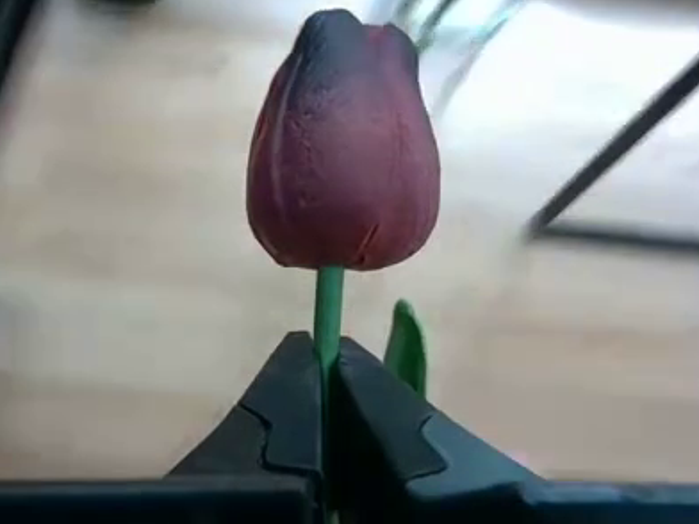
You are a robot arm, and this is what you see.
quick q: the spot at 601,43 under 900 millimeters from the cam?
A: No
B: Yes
B
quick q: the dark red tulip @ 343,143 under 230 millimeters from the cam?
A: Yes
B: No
A
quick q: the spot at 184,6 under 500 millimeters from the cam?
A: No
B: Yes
B
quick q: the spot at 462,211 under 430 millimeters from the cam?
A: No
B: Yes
B
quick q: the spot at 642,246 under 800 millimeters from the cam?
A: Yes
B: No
A
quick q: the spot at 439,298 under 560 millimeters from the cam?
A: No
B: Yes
B
